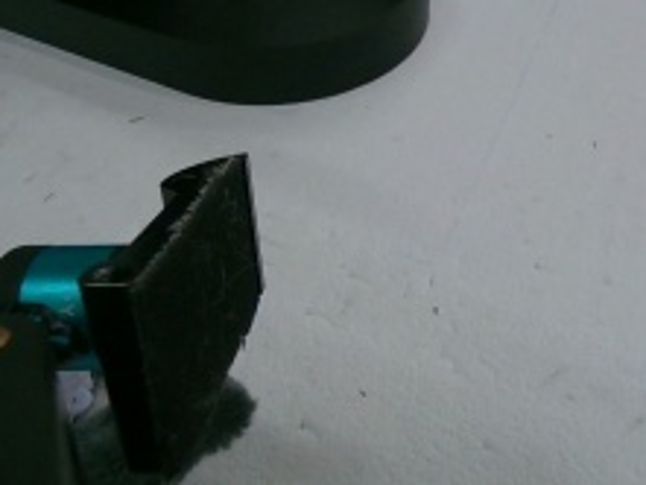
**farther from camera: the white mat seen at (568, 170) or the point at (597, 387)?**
the white mat seen at (568, 170)

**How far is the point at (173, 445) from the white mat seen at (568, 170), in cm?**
about 20.5 centimetres

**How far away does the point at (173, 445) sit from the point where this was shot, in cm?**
about 8.2 centimetres

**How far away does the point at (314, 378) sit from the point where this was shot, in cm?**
about 19.5 centimetres

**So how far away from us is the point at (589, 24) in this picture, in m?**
about 0.311 metres

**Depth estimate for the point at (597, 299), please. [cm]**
about 20.2 centimetres

